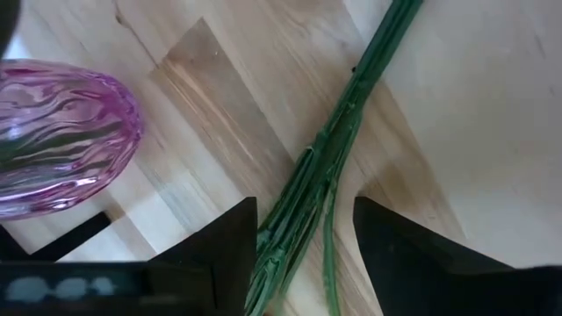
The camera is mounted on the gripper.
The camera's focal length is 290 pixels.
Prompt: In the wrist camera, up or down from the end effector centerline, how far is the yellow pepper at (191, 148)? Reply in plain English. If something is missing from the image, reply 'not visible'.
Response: not visible

Prompt: Does the photo show a pink vase? True or false?
Response: True.

